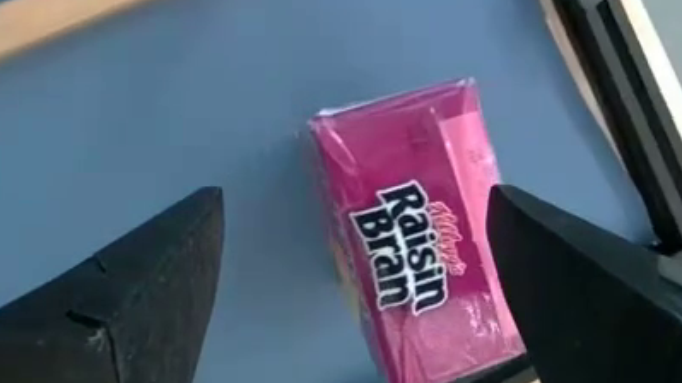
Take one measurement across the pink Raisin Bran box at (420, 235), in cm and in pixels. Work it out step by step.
Physical size ≈ 6.6 cm
Endpoints: (390, 97), (452, 378)
Size in the image = √((452 − 390)² + (378 − 97)²) = 288 px
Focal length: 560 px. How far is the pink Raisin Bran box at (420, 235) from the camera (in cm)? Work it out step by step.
Depth = focal length × physical size / size in the image = 560 × 6.6 / 288 = 12.8 cm
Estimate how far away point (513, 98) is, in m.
0.269
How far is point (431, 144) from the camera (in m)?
0.130
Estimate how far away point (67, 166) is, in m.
0.240
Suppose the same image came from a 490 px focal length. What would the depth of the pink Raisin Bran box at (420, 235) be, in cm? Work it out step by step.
Depth = focal length × physical size / size in the image = 490 × 6.6 / 288 = 11.2 cm
